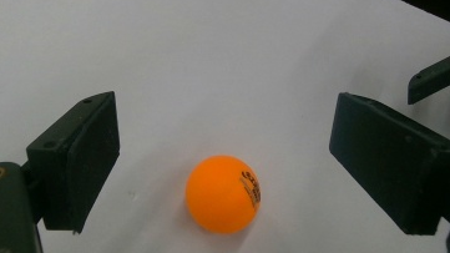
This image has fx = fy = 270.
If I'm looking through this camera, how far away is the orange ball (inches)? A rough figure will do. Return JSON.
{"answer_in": 5}
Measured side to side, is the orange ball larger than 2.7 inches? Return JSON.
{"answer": false}
